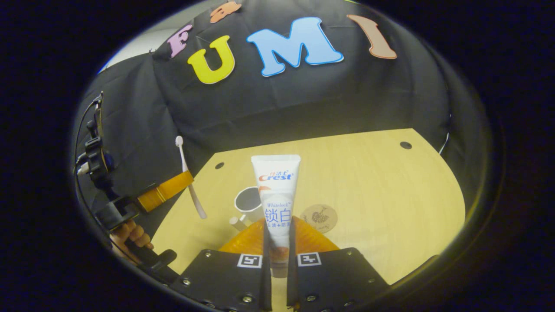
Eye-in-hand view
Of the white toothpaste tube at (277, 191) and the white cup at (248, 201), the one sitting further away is the white cup.
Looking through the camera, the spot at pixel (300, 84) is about 50 cm away.
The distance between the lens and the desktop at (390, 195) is 26 cm.
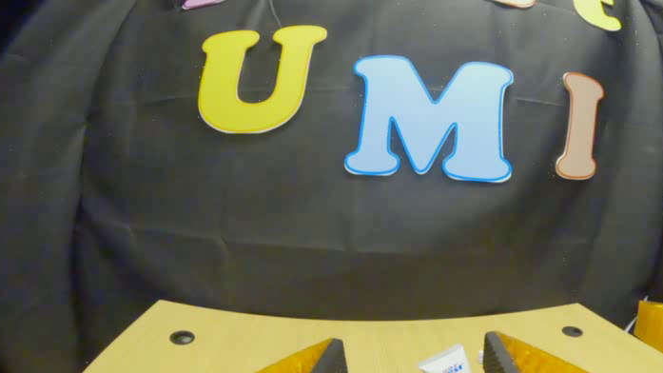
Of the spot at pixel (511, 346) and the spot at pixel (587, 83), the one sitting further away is the spot at pixel (587, 83).
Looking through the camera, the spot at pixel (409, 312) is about 64 cm away.
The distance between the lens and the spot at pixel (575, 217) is 56 cm.
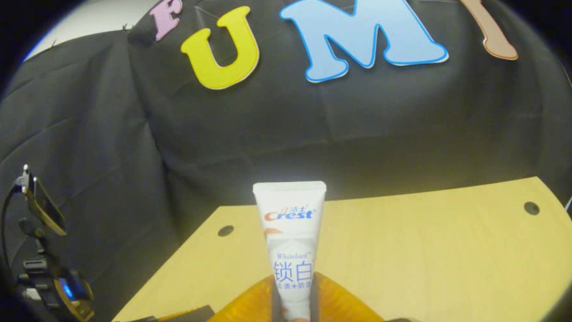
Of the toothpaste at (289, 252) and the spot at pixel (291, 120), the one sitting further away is the spot at pixel (291, 120).
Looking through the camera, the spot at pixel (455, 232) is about 29 cm away.
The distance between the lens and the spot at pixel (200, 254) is 46 cm.
